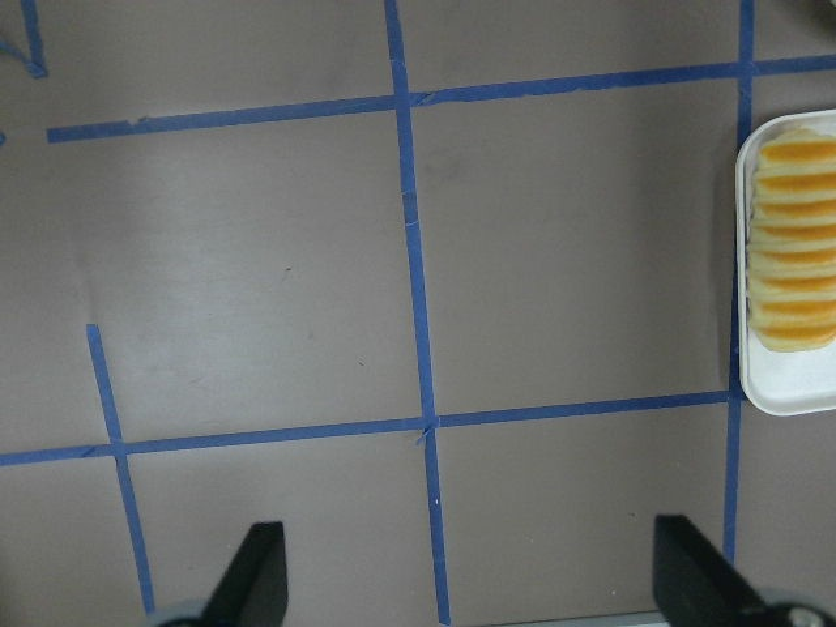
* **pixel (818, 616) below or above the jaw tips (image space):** below
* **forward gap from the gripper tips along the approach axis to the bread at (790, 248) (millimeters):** 255
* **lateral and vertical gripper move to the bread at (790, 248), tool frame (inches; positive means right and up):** (9.2, 2.9)
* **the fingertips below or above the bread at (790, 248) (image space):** below
